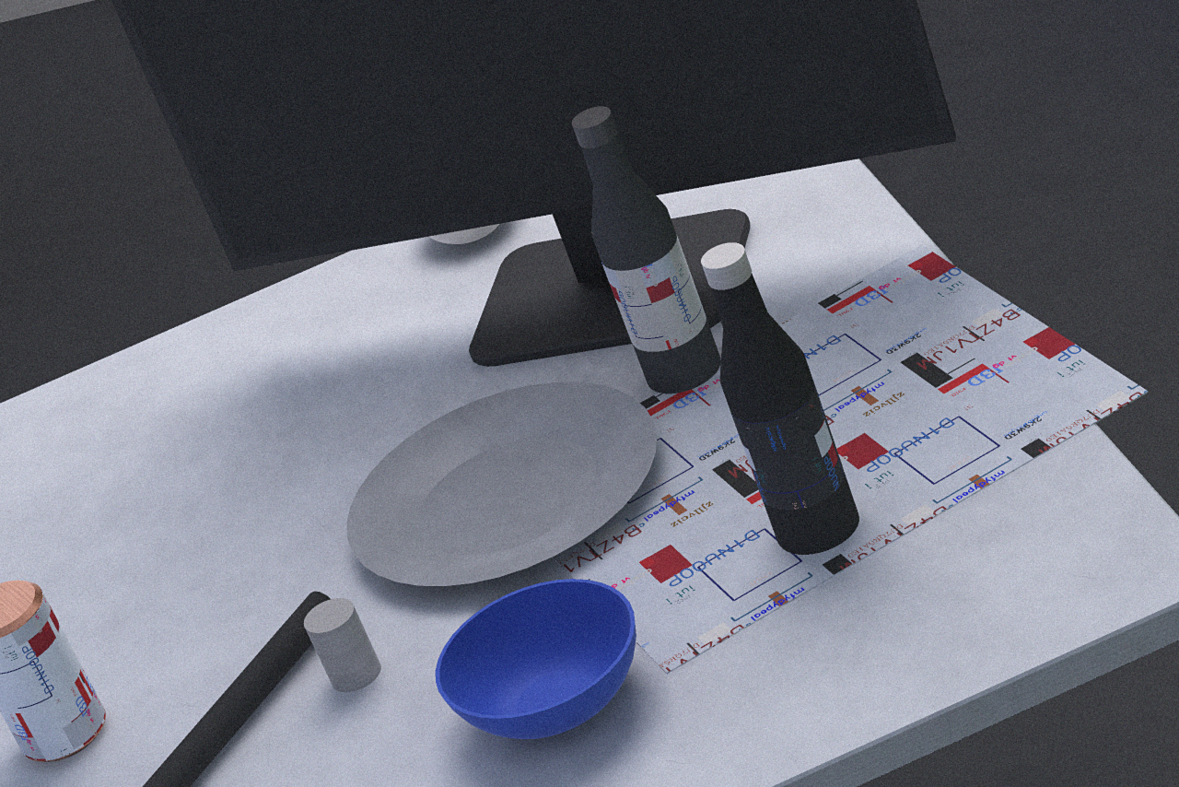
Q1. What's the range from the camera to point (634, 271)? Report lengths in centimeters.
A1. ~227cm.

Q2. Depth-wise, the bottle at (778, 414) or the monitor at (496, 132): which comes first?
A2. The bottle.

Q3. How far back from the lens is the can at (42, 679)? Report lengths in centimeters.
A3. ~215cm.

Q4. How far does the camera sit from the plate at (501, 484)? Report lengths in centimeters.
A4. ~229cm.

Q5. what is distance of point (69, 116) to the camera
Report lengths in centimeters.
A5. ~499cm.

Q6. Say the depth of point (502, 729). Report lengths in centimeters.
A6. ~199cm.

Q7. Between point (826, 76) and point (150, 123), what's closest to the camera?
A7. Point (826, 76).

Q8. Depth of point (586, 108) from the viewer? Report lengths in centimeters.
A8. ~238cm.

